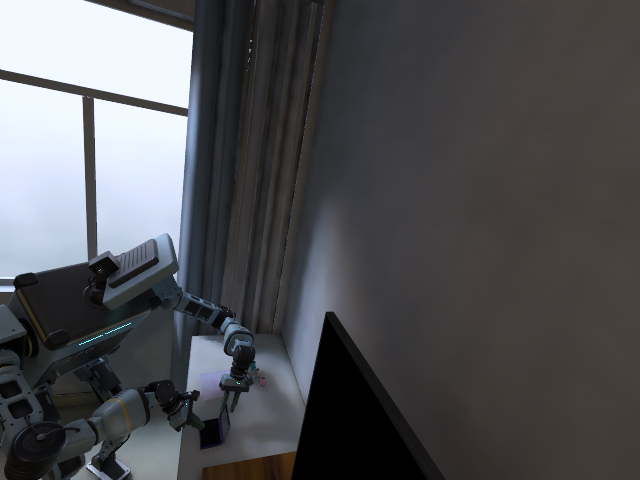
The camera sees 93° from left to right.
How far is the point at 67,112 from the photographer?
4.537 ft

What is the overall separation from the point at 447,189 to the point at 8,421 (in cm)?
113.5

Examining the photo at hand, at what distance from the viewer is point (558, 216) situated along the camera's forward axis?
435 millimetres

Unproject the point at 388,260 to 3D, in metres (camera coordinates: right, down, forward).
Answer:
(0.188, 0.056, 0.827)

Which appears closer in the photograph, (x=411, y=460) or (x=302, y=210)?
(x=411, y=460)

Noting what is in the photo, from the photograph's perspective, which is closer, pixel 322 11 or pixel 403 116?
pixel 403 116

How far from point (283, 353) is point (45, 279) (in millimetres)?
1098

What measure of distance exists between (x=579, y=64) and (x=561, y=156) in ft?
0.42

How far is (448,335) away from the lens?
0.61m

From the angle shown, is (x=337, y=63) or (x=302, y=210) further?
(x=302, y=210)

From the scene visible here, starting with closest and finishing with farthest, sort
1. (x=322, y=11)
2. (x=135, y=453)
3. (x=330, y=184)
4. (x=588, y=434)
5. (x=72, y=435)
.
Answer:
(x=588, y=434) < (x=72, y=435) < (x=330, y=184) < (x=322, y=11) < (x=135, y=453)

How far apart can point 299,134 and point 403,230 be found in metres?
0.95

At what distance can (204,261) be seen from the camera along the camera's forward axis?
1675mm

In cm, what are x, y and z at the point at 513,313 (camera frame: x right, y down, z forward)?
(31.2, 11.8, 48.7)

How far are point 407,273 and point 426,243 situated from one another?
0.319ft

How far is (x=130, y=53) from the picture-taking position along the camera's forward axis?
138.6 cm

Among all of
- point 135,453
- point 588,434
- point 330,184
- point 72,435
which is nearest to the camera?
point 588,434

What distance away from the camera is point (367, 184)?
96.9 centimetres

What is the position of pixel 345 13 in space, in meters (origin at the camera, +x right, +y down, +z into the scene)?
(0.106, -0.938, 1.252)

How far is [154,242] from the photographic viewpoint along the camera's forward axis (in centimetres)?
107.3

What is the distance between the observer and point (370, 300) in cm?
89.9

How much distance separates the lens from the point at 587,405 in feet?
1.27

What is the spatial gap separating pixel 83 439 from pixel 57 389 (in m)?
1.33
